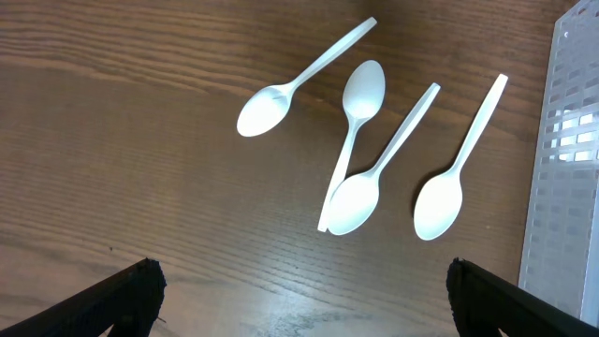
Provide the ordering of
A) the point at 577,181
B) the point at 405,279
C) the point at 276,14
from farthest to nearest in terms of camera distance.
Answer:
the point at 276,14 > the point at 405,279 > the point at 577,181

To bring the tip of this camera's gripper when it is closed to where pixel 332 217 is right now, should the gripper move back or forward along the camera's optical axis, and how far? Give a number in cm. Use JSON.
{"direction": "forward", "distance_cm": 18.7}

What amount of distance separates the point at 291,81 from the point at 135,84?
16.4 centimetres

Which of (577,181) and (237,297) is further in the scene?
(237,297)

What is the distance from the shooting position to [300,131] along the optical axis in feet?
0.968

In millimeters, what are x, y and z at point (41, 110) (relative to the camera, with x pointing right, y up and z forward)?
(-280, 62, 324)

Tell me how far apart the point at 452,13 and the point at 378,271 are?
254 millimetres

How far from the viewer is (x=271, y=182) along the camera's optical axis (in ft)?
0.972

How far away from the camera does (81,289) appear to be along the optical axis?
311 mm

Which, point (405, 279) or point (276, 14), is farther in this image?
point (276, 14)

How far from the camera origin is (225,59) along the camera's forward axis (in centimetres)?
30.5

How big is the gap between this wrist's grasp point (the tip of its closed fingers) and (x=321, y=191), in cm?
19.7

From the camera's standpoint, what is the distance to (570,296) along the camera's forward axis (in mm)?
201

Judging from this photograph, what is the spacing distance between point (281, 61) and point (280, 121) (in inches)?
2.35

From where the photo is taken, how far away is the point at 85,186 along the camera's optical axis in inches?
12.41

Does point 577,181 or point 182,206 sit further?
point 182,206

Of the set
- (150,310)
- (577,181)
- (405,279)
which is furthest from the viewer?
(405,279)

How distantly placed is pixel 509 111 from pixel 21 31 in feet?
1.675

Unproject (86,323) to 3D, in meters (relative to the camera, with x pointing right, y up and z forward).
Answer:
(-0.048, -0.034, 0.067)

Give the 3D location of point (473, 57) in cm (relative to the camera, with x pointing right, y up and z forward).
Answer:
(16.0, 10.4, 28.2)

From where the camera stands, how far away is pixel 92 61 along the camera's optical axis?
1.050 ft

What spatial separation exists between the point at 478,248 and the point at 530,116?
130mm

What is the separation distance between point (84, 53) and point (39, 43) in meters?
0.055

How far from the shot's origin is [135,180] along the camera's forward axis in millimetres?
310

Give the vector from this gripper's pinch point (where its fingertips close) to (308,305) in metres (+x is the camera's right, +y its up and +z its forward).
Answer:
(0.007, -0.096, 0.193)

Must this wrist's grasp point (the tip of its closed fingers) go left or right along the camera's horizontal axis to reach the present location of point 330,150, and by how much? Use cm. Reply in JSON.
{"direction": "right", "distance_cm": 2.9}

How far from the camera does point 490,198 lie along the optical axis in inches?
10.88
